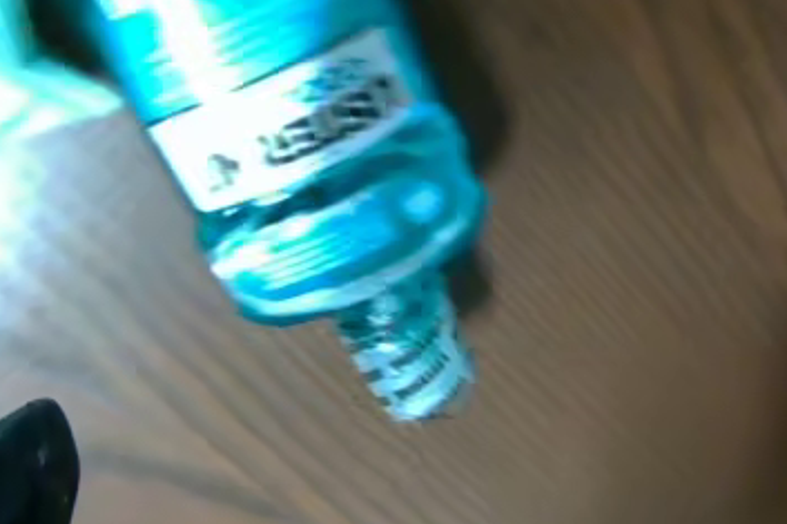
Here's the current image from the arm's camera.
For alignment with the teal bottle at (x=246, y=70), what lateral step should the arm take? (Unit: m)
For the teal bottle at (x=246, y=70): 0.038 metres left.

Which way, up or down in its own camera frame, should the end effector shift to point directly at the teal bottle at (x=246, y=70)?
Up, in the camera frame.

